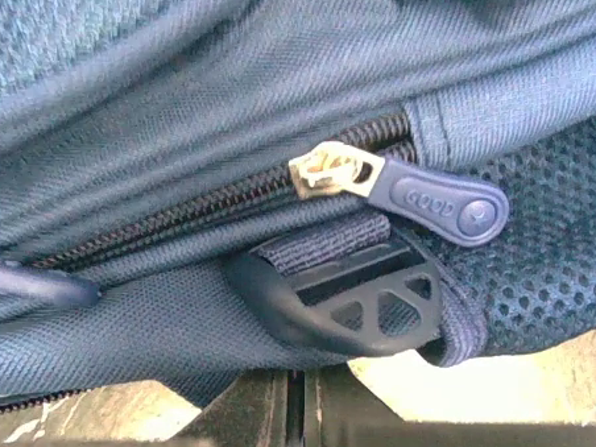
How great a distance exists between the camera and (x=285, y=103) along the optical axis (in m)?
0.089

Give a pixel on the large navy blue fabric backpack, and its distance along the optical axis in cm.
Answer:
[144,63], 8.5 cm

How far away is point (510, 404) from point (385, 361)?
45 millimetres

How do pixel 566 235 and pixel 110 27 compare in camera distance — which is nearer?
pixel 110 27

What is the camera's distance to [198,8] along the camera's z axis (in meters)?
0.082

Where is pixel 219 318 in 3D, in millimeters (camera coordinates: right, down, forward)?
(-14, 17, 99)

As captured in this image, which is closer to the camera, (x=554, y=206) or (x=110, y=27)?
(x=110, y=27)

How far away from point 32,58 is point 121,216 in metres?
0.026

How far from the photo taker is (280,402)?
0.092 meters

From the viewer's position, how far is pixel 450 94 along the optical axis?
93 millimetres

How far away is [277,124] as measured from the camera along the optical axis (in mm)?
90

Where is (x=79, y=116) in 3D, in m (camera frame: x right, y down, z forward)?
(-0.033, -0.016, 0.087)

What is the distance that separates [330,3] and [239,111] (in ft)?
0.069

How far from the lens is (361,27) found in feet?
0.291

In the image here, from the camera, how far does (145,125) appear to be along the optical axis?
0.291 ft

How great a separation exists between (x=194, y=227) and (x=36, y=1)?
0.129 ft

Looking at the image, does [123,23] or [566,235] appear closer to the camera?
[123,23]

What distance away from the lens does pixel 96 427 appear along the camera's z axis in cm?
18.7
